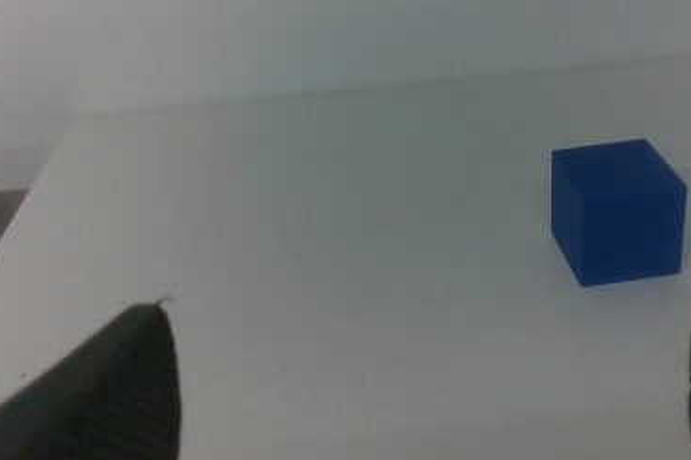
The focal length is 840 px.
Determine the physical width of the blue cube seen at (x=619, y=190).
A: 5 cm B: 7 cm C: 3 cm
B: 7 cm
